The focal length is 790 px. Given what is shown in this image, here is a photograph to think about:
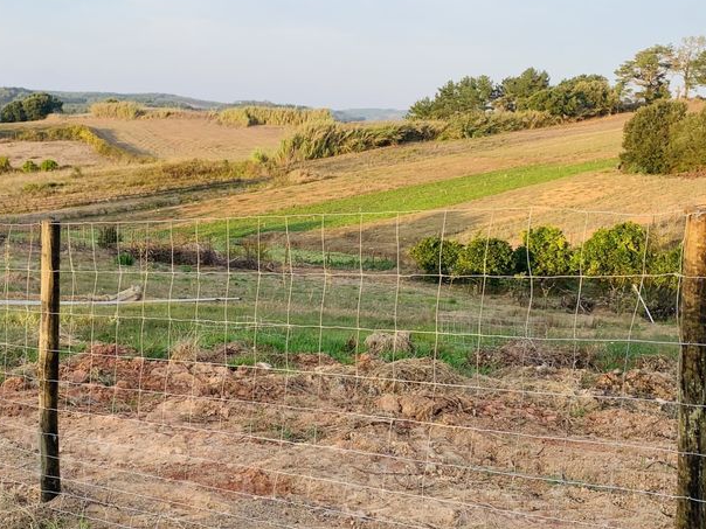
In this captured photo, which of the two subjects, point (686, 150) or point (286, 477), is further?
point (686, 150)

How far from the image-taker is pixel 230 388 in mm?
7644

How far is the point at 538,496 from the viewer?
214 inches

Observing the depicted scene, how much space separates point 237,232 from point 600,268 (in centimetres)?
1361

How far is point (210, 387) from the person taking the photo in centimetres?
762

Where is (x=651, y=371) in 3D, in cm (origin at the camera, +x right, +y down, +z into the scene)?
(333, 120, 918)

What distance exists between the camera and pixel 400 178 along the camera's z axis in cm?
3975

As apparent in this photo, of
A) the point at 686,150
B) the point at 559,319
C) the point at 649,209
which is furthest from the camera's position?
the point at 686,150

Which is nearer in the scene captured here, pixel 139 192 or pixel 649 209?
pixel 649 209

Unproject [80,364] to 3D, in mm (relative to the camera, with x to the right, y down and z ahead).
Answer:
(-2916, 1075, 8261)

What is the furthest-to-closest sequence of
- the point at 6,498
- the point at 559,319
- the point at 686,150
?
1. the point at 686,150
2. the point at 559,319
3. the point at 6,498

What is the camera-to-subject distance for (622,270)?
16532 millimetres

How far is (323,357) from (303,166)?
37380mm

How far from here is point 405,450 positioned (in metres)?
6.11

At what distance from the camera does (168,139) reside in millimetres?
57882

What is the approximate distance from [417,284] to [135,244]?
8913mm

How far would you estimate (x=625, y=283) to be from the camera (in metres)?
16.6

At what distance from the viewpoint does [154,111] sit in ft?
232

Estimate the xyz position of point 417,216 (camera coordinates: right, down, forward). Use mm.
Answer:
(2393, -1798, 29704)

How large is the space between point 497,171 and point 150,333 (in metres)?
31.9

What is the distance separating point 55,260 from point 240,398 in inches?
129

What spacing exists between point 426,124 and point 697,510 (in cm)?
5722

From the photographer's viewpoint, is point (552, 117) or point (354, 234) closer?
point (354, 234)
